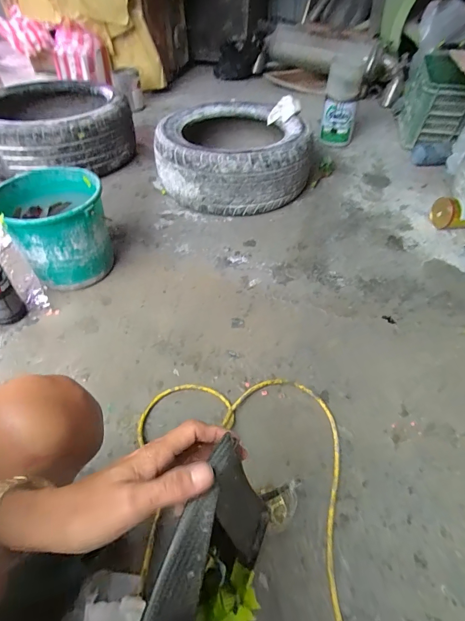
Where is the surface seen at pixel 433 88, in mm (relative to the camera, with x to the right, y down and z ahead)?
(941, -1044, 1553)

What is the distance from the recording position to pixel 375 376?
2.693 feet

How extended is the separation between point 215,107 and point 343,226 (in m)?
0.818

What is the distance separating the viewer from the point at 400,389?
0.803 meters

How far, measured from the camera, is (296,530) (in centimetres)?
60.2

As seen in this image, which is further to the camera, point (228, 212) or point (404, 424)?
point (228, 212)

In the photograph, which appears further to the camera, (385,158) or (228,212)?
(385,158)

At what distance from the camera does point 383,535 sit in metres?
0.618

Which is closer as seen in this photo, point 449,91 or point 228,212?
point 228,212

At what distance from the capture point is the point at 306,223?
1.266 metres

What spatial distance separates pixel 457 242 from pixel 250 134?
39.26 inches

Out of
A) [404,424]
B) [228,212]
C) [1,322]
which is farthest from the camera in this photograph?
[228,212]

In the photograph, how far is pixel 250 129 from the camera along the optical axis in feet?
5.124

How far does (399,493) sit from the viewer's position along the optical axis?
2.126 feet

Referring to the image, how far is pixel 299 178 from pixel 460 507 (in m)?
1.094

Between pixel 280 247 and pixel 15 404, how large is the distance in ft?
3.211

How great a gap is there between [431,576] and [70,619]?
1.832ft

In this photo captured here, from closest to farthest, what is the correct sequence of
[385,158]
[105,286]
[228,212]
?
1. [105,286]
2. [228,212]
3. [385,158]

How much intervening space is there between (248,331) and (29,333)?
587 mm

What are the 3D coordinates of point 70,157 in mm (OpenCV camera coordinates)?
(-689, -653, 1409)

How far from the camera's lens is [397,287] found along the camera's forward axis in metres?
1.039

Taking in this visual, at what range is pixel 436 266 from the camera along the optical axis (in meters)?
1.110

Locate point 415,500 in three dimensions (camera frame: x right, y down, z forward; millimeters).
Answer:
(336, 346, 653)
